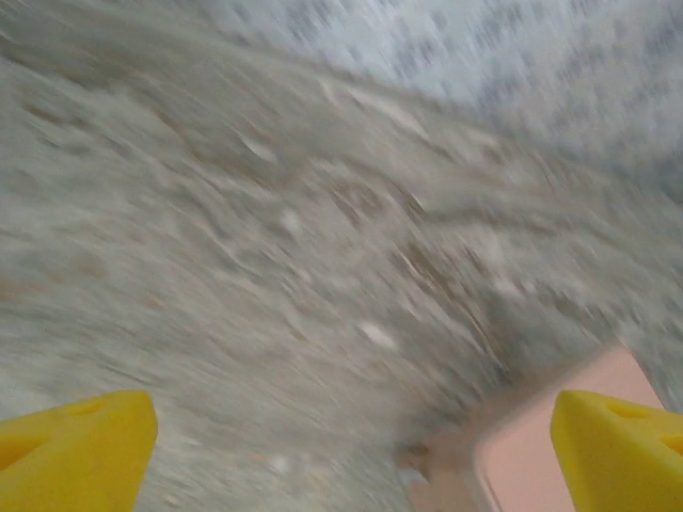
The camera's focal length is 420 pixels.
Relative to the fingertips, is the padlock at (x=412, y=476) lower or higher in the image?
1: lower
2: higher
1: lower
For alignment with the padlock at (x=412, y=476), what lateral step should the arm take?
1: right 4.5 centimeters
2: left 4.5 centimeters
1: right 4.5 centimeters
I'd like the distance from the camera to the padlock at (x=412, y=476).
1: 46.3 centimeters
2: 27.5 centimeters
2: 27.5 centimeters
